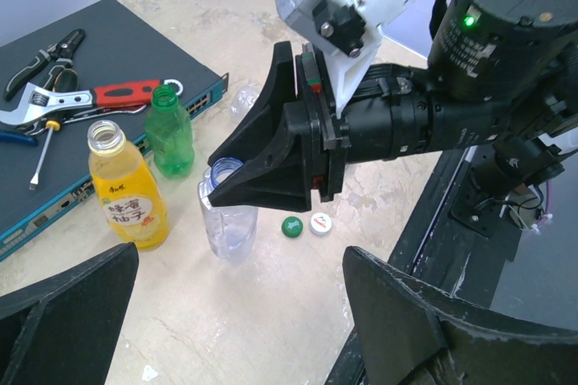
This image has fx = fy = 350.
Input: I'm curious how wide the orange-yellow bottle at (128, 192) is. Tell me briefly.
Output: Approximately 5.5 cm.
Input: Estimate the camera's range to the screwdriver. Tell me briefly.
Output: 50.2 cm from the camera.
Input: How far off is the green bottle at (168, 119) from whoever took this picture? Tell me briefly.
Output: 42.0 cm from the camera.
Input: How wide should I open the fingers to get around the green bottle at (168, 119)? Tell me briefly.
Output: Probably around 5.7 cm.
